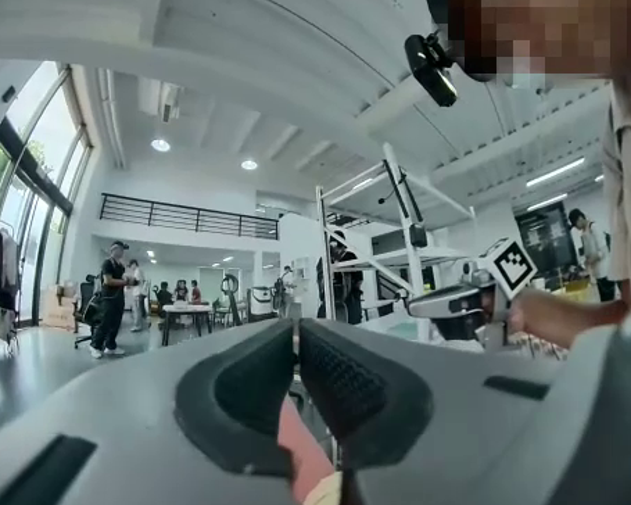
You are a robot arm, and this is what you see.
[request] From the camera, how far is the spot at pixel (456, 217), in m? Digits only.
[reply] 2.01
[request] Depth of the spot at pixel (237, 28) from the viewer, in m? Digits only.
[reply] 0.84
[request] Can you see whether the spot at pixel (135, 103) or the spot at pixel (459, 82) is farther from the camera?
[reply] spot at pixel (135, 103)
[request] how far away is the spot at pixel (441, 194) from the camera in this shot
In m, please. Digits only.
[reply] 1.44
